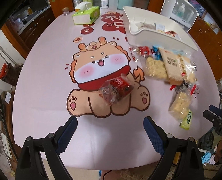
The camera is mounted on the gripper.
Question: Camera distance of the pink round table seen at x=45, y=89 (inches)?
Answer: about 8.1 in

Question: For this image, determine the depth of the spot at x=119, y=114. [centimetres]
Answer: about 19.2 cm

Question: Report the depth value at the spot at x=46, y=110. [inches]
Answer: about 7.3 in

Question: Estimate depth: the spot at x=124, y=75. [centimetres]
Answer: about 22.6 cm

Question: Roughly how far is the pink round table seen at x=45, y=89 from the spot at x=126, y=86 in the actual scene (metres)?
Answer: about 0.224 m

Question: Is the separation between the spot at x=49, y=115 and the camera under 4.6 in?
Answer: no

